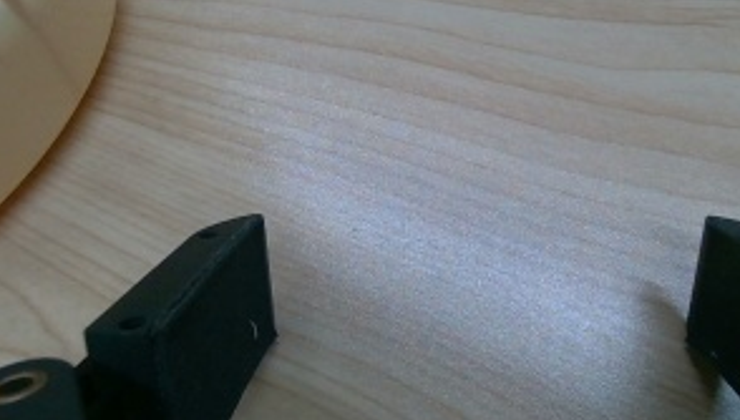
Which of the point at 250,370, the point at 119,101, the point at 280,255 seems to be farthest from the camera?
the point at 119,101

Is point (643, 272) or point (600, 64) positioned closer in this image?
point (643, 272)

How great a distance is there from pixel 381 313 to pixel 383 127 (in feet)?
0.15

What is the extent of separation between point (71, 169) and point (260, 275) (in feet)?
0.22

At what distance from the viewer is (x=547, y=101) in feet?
0.42

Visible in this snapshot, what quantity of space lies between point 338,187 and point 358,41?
0.04 metres

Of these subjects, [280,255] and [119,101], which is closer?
[280,255]

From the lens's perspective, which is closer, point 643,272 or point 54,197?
point 643,272

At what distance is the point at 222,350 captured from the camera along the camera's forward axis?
7.7 cm

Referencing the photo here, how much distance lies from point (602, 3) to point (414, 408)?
11.5 cm

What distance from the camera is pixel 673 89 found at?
125 millimetres

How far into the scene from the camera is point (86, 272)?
0.386 ft

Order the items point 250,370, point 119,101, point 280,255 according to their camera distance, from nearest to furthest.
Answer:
point 250,370 → point 280,255 → point 119,101

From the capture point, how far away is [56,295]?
116 millimetres

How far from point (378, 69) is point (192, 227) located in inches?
2.27

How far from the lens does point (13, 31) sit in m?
0.11

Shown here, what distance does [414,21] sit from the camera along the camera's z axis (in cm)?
14.3

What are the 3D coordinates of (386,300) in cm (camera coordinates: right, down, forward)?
(0.3, 1.8, 10.8)

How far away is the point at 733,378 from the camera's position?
74mm

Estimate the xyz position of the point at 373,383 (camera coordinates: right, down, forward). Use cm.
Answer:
(0.1, 3.2, 10.1)

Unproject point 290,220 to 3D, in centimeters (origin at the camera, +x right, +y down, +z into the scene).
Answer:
(-1.6, 0.2, 11.9)

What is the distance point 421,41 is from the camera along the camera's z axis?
14.0 centimetres

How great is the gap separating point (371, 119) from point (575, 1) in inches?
2.60
